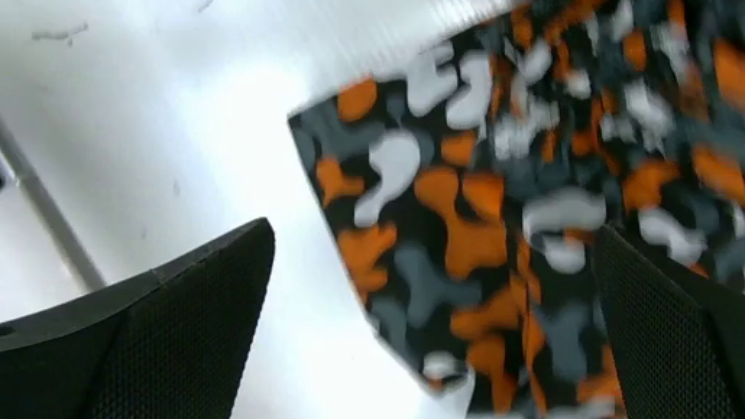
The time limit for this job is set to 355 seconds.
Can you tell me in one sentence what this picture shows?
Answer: A blurry close-up shows a camouflage-patterned cloth in black, orange, grey and white lying on a white surface, with two dark gripper fingers at the bottom edge.
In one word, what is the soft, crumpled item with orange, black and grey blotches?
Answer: Cloth
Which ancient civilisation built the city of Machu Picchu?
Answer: The Inca
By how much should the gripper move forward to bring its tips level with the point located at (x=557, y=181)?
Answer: 103 millimetres
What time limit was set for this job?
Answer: The time limit is 355 seconds.
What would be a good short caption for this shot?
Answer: Gripper above patterned fabric
